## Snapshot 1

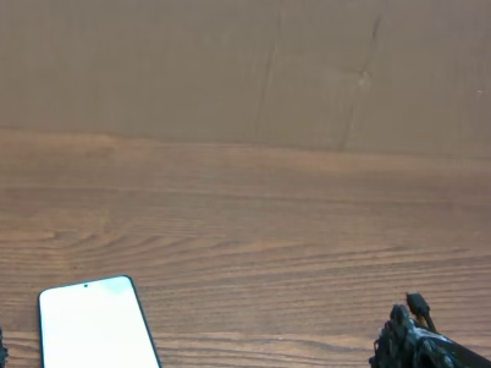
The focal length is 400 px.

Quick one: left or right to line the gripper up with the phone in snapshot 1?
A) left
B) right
A

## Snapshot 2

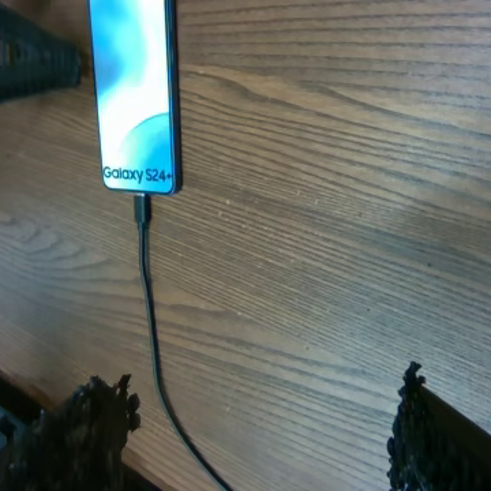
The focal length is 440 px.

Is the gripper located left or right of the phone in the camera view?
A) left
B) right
B

